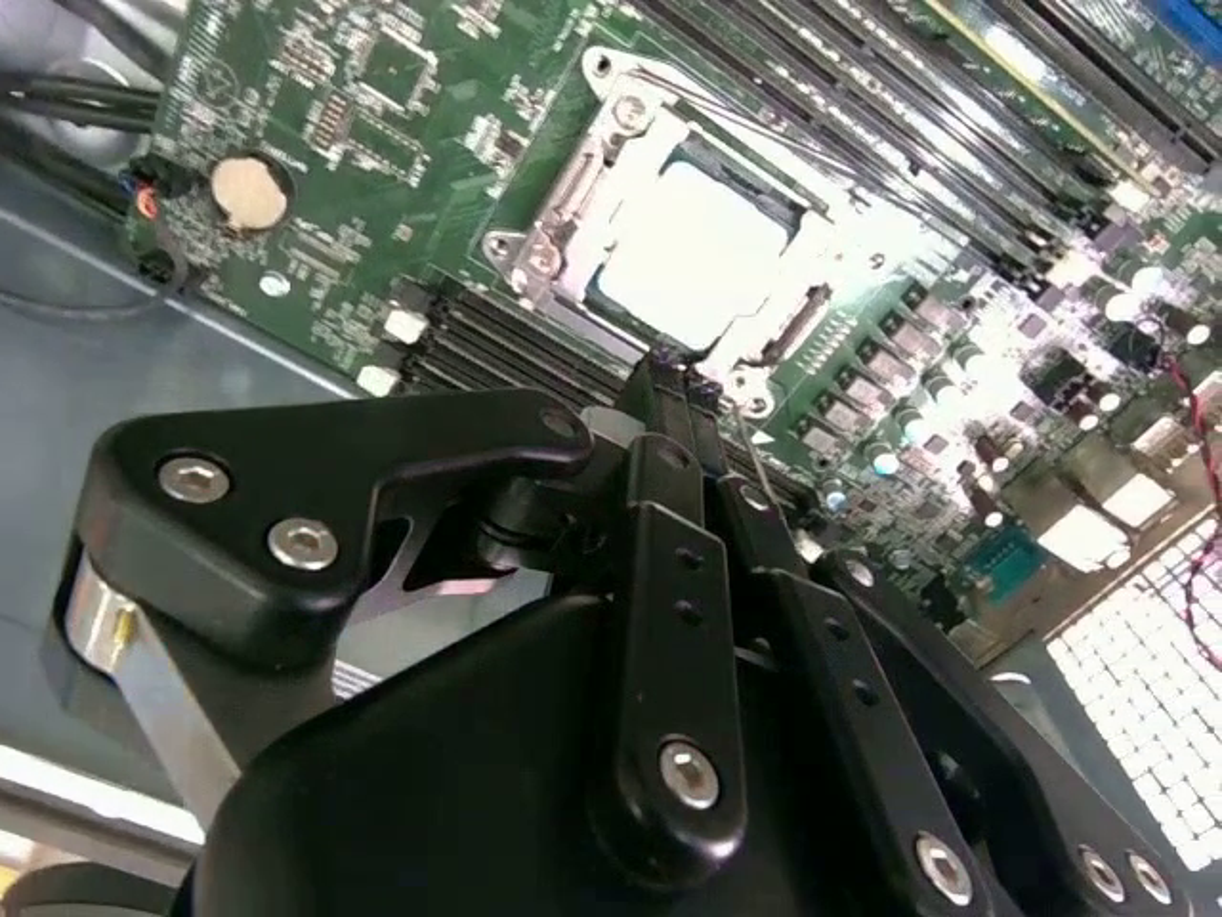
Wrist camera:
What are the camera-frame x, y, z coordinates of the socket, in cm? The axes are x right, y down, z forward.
(-1.0, -7.1, 20.5)
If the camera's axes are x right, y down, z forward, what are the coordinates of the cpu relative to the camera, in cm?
(2.3, -5.8, 20.8)
